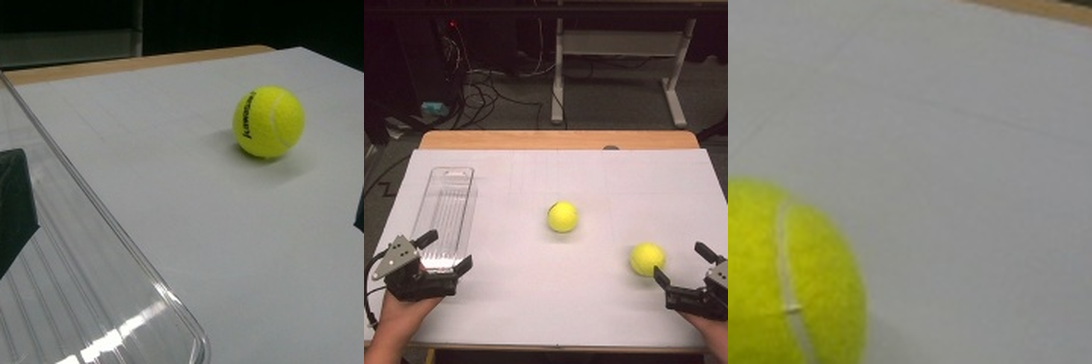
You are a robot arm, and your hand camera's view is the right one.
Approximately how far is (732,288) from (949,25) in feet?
1.023

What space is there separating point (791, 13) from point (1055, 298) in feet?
0.805

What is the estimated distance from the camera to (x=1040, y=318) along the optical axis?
0.224 metres

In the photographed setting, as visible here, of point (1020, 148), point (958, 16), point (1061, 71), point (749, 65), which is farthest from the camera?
point (958, 16)

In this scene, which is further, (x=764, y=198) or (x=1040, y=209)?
(x=1040, y=209)

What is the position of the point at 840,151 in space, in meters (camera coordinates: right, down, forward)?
(-0.030, -0.013, 0.279)

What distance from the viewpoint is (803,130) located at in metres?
0.286

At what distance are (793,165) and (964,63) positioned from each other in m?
0.142

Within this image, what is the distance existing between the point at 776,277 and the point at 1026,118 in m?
0.217

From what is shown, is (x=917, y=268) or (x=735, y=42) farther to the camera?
(x=735, y=42)

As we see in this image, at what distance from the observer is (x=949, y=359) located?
0.203 meters

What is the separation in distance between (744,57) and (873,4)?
11.9cm

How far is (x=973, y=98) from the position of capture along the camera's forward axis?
0.336 meters

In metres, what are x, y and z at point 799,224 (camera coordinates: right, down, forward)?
(-0.025, 0.010, 0.144)

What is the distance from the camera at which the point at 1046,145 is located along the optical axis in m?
0.311

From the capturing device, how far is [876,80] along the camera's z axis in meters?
0.336

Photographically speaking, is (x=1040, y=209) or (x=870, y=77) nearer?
(x=1040, y=209)

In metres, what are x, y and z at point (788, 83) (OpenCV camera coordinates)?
(-0.061, -0.050, 0.318)

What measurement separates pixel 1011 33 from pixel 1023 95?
0.260 ft

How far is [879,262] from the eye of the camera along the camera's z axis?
0.229m

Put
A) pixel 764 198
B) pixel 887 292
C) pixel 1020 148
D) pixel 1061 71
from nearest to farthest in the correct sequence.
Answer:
1. pixel 764 198
2. pixel 887 292
3. pixel 1020 148
4. pixel 1061 71

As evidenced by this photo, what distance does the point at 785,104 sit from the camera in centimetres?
30.2

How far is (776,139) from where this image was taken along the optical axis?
277 mm
